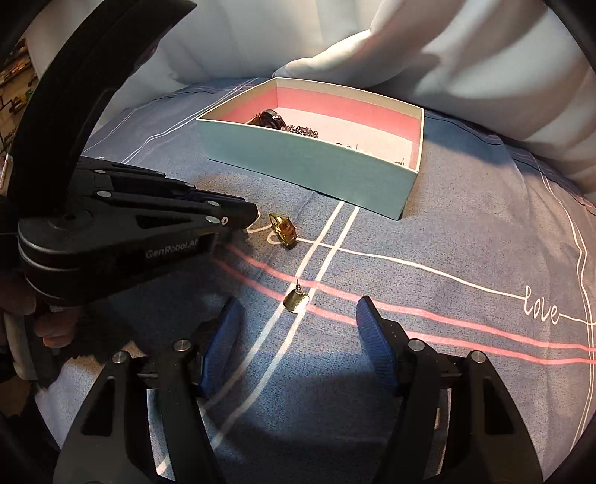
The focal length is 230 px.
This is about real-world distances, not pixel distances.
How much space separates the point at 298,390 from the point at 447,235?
0.489 feet

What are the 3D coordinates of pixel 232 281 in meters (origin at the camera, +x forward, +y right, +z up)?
(0.136, -0.040, -0.025)

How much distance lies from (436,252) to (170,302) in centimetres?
18.0

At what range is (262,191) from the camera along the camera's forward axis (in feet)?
0.599

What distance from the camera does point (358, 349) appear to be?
0.349 ft

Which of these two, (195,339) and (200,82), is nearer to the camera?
(195,339)

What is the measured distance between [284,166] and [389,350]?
6.11 inches

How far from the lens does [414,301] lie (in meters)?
0.120

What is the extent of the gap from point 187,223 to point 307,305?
7.8 centimetres

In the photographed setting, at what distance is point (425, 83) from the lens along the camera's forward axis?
0.241 meters

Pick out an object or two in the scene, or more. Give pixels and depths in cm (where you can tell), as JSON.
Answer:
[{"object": "sheet", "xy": [465, 316], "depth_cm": 10.8}, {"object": "gold ring", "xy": [283, 231]}, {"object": "gold stud earring", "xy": [296, 298], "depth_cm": 12.9}]

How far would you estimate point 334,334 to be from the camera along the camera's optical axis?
4.47 inches

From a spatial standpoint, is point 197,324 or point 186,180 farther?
point 186,180

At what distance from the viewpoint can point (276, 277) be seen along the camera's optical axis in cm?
13.8

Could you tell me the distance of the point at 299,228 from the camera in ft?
0.531

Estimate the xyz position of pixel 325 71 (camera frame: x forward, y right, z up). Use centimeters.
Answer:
(27.5, 4.2, 25.6)

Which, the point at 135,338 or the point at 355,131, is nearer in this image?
the point at 135,338

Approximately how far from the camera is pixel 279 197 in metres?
0.181
